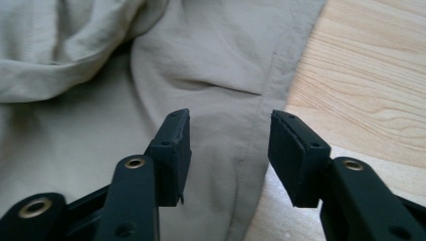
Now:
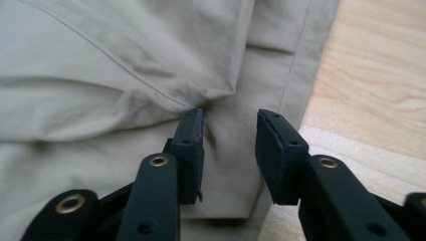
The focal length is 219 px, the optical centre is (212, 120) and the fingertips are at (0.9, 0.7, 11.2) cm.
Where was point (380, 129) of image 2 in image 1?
[359, 136]
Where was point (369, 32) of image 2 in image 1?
[346, 51]
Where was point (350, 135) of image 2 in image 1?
[332, 141]
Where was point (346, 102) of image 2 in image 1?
[328, 112]
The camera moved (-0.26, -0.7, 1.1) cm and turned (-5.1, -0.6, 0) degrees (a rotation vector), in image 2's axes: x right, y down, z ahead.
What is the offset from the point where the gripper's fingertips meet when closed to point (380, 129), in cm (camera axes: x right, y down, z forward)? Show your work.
Match in image 1: (359, 136)
Lens distortion: small
Without the rotation = (359, 136) rotated by (5.1, 0.6, 0) degrees = (362, 117)
Parallax in x = 362 − 380 = -18 px
Pixels from centre = 362 − 212 = 150 px
Depth = (focal length × move right − pixels from centre × move ahead) / parallax = (219 × (-0.26) − 150 × 1.1) / (-18) = (-56.94 − 165) / (-18) = -221.94 / (-18) = 12.3 cm
Right of the camera = (x − centre x) × depth / focal length = (380 − 212) × 12.3 / 219 = 9.4 cm
Down from the camera = (y − centre y) × depth / focal length = (129 − 120) × 12.3 / 219 = 0.5 cm
From the fingertips = (right, down, depth) − fingertips = (9.4, 0.5, 12.3) − (0.9, 0.7, 11.2) = (8.5, -0.2, 1.1) cm
Between the fingers? no
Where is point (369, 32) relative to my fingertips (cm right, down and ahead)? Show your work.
Match in image 1: (346, 51)
Lens distortion: small
Without the rotation = (346, 51) rotated by (5.1, 0.6, 0) degrees = (354, 28)
Parallax in x = 354 − 369 = -15 px
Pixels from centre = 354 − 212 = 142 px
Depth = (focal length × move right − pixels from centre × move ahead) / parallax = (219 × (-0.26) − 142 × 1.1) / (-15) = (-56.94 − 156.2) / (-15) = -213.14 / (-15) = 14.2 cm
Right of the camera ≈ 10.3 cm
Down from the camera ≈ -5.8 cm
From the fingertips = (right, down, depth) − fingertips = (10.3, -5.8, 14.2) − (0.9, 0.7, 11.2) = (9.4, -6.5, 3.0) cm
Between the fingers? no
